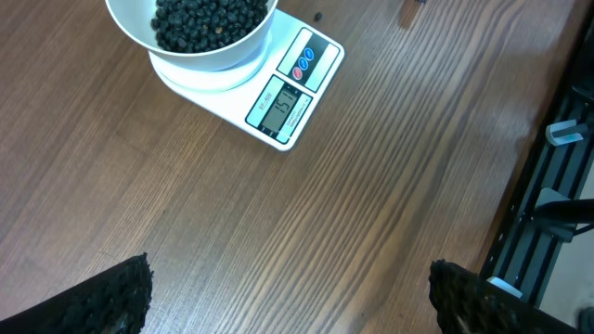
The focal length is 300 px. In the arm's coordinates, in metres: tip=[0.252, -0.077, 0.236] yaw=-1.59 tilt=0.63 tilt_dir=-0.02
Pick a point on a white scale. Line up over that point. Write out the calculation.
White scale: pixel (292, 93)
Where the gripper would land: (296, 235)
Error right in the image ~ -0.007 m
Error up in the image ~ 0.164 m
Image right, in the arm's axes = (cos(yaw), sin(yaw)) = (cos(-1.59), sin(-1.59)) = (-0.019, -1.000)
Image up, in the arm's axes = (-sin(yaw), cos(yaw)) = (1.000, -0.019)
Move = error right * image right + error up * image up = -0.007 * (-0.019, -1.000) + 0.164 * (1.000, -0.019) = (0.164, 0.004) m
New position = tip + move = (0.252, -0.077) + (0.164, 0.004) = (0.416, -0.073) m
Distance to move = sqrt(0.164**2 + 0.004**2) = 0.164 m
Lined up already (within 0.02 m)? 0.164 >= 0.02, so no
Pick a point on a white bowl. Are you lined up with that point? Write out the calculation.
White bowl: pixel (197, 35)
Where the gripper would land: (296, 235)
Error right in the image ~ -0.108 m
Error up in the image ~ 0.206 m
Image right, in the arm's axes = (cos(yaw), sin(yaw)) = (cos(-1.59), sin(-1.59)) = (-0.019, -1.000)
Image up, in the arm's axes = (-sin(yaw), cos(yaw)) = (1.000, -0.019)
Move = error right * image right + error up * image up = -0.108 * (-0.019, -1.000) + 0.206 * (1.000, -0.019) = (0.208, 0.104) m
New position = tip + move = (0.252, -0.077) + (0.208, 0.104) = (0.460, 0.027) m
Distance to move = sqrt(0.208**2 + 0.104**2) = 0.233 m
Lined up (within 0.02 m)? 0.233 >= 0.02, so no
